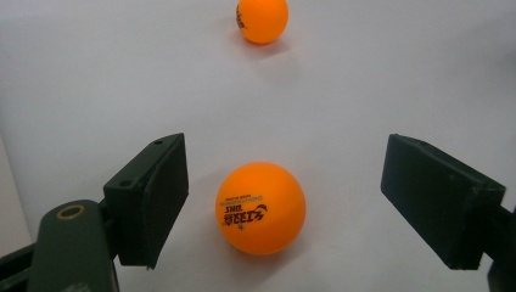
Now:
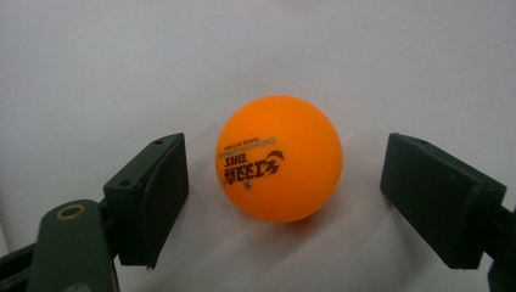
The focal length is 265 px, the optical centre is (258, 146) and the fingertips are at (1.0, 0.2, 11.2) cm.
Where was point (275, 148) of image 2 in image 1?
[262, 203]
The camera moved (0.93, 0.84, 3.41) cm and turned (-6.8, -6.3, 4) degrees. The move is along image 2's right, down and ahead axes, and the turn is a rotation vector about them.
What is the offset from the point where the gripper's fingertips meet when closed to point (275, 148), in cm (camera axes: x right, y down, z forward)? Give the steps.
In image 1: (262, 203)
Lens distortion: small
With the camera's turn undone = (262, 203) rotated by (6.8, 6.3, -4) degrees = (294, 170)
Parallax in y = 170 - 148 = 22 px
Pixels from centre = 170 - 146 = 24 px
Depth = (focal length · move down - pixels from centre · move ahead) / parallax = (265 · 0.84 - 24 · 3.41) / 22 = (222.6 - 81.84) / 22 = 140.76 / 22 = 6.4 cm
Right of the camera = (x - centre x) · depth / focal length = (275 - 258) · 6.4 / 265 = 0.4 cm
Down from the camera = (y - centre y) · depth / focal length = (148 - 146) · 6.4 / 265 = 0.0 cm
From the fingertips = (right, down, depth) - fingertips = (0.4, 0.0, 6.4) - (1.0, 0.2, 11.2) = (-0.6, -0.2, -4.8) cm
If I closed now, would that point be between the fingertips? maybe
